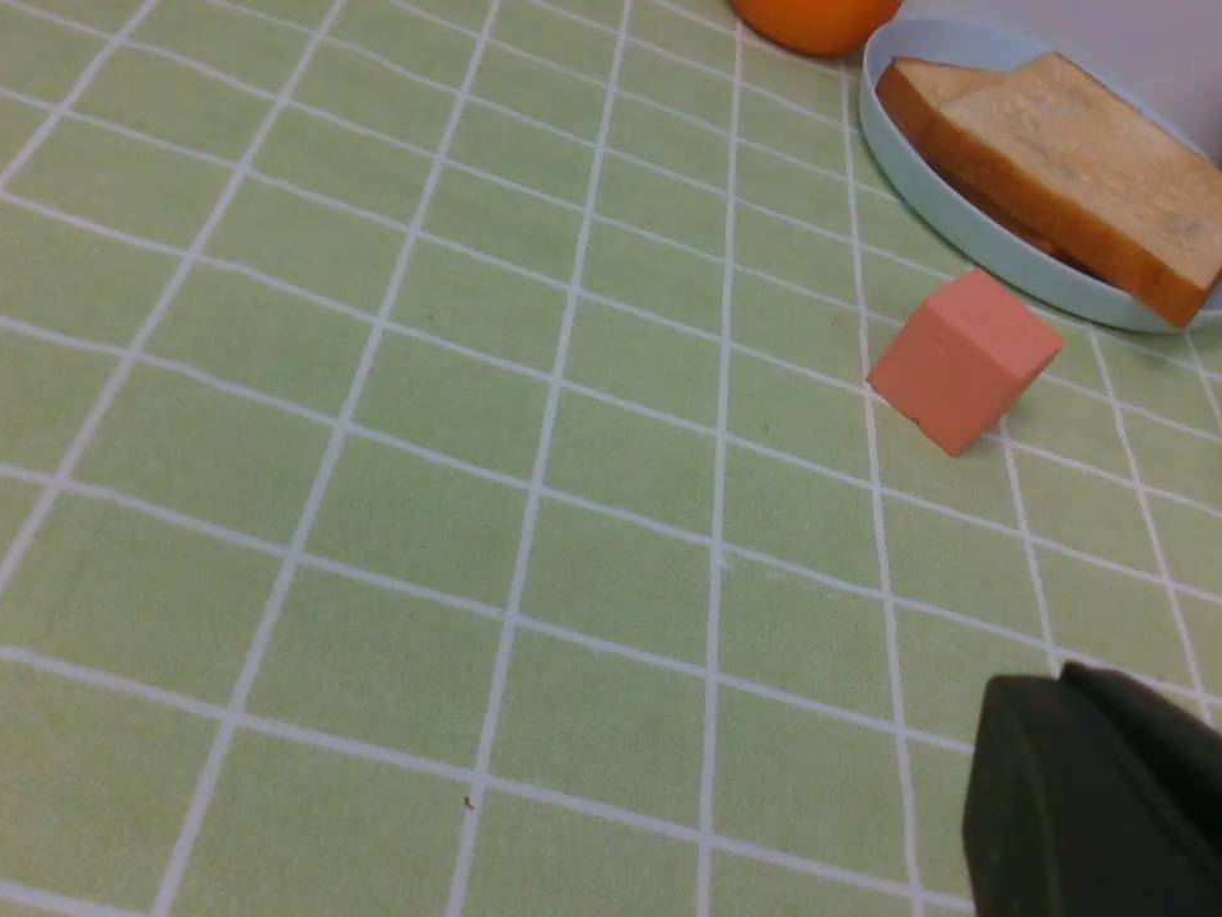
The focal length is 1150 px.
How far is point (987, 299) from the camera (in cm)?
34.6
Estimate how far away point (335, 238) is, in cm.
33.2
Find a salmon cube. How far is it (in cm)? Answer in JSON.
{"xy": [966, 358], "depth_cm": 33.5}
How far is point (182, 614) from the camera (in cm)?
23.5
